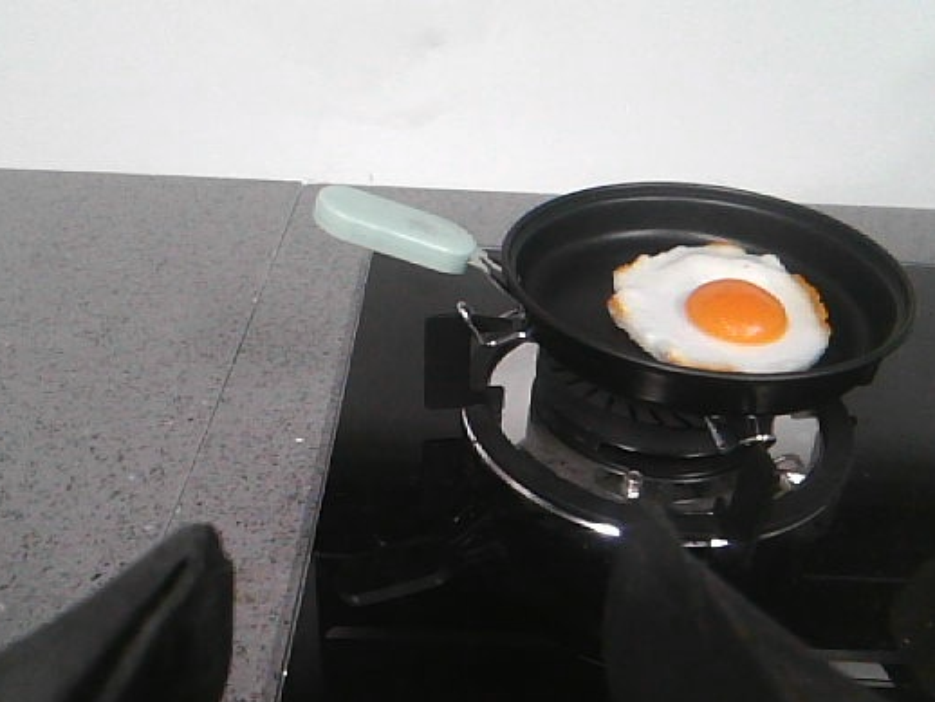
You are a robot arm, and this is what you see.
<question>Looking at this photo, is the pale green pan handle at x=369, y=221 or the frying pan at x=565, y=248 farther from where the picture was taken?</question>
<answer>frying pan</answer>
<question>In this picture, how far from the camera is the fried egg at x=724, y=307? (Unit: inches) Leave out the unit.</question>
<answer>14.1</answer>
